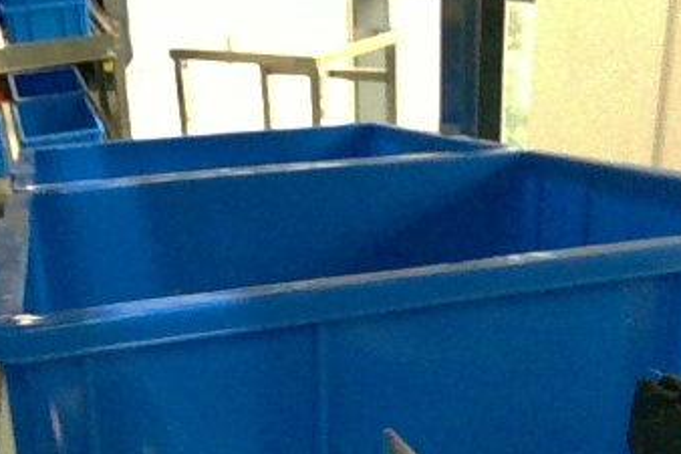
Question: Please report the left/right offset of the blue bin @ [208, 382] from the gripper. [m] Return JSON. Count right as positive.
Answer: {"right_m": -0.019}

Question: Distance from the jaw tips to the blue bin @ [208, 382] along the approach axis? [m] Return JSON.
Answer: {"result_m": 0.189}

